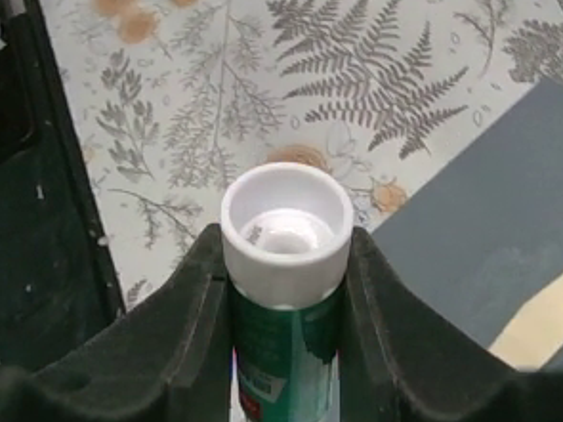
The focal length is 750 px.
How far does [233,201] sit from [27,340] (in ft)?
1.126

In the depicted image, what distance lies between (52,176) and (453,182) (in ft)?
0.813

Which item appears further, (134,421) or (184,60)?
(184,60)

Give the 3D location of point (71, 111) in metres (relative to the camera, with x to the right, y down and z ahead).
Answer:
(-0.138, -0.066, 0.494)

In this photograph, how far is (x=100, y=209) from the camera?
0.452m

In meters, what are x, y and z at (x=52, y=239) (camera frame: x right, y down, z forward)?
(-0.136, 0.016, 0.451)

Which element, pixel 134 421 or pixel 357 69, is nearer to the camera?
pixel 134 421

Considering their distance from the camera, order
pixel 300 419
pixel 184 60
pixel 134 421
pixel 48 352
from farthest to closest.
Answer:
1. pixel 184 60
2. pixel 48 352
3. pixel 300 419
4. pixel 134 421

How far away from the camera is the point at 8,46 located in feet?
1.730

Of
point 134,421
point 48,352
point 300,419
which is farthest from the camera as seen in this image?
point 48,352

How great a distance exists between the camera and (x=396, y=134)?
1.388 feet

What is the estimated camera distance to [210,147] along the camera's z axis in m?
0.452

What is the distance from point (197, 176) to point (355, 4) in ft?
0.497

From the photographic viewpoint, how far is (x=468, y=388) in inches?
2.96

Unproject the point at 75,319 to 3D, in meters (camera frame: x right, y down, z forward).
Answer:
(-0.113, 0.059, 0.421)

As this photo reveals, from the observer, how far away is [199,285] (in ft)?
0.369

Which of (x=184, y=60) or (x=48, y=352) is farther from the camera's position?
(x=184, y=60)

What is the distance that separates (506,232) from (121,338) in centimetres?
31.6

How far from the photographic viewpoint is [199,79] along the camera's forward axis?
47.9cm

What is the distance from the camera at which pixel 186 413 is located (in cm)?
8.2

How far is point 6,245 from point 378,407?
1.359 feet

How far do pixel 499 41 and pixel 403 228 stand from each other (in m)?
0.133

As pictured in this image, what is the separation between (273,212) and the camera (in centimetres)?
11.7
